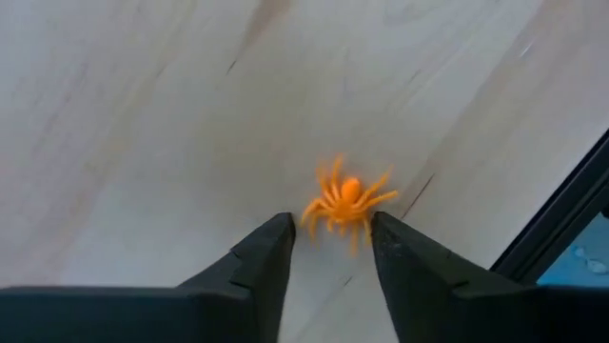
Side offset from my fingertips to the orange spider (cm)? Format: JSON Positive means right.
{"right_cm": 0.2}

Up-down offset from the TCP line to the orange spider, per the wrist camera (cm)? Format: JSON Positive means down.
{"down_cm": -1.3}

